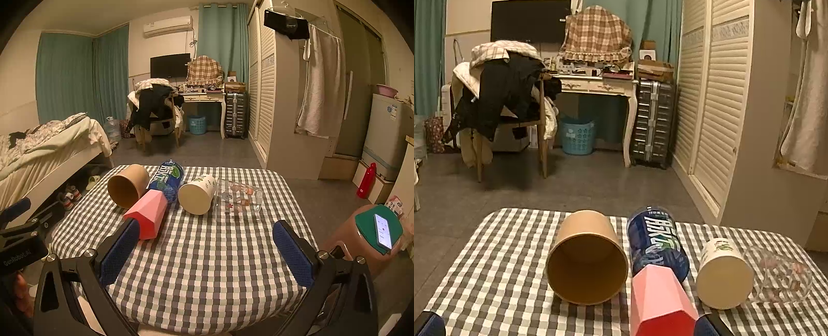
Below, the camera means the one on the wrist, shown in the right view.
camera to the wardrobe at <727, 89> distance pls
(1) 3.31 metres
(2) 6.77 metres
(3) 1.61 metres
3
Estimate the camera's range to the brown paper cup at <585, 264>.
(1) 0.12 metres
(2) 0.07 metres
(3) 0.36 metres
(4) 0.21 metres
3
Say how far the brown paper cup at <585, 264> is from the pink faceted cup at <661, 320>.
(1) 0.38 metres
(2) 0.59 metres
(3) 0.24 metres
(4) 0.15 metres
4
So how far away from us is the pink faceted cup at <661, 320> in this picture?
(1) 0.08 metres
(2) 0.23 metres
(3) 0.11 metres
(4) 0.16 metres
2
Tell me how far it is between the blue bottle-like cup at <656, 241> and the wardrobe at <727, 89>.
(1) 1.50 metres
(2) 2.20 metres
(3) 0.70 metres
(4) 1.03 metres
1
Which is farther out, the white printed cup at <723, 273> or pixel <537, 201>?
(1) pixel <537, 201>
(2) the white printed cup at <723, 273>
1
